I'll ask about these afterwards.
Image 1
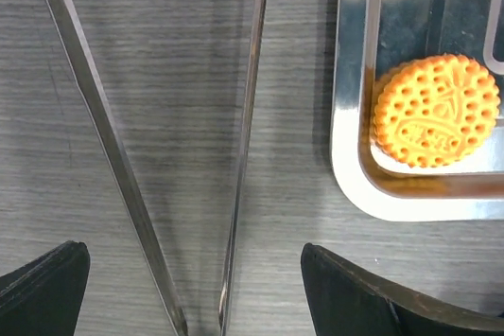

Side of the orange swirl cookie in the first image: right.
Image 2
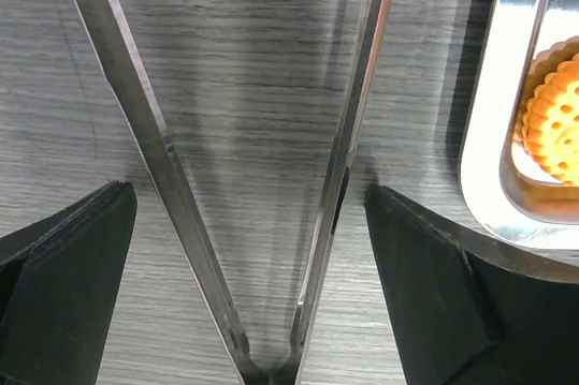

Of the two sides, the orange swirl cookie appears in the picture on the right.
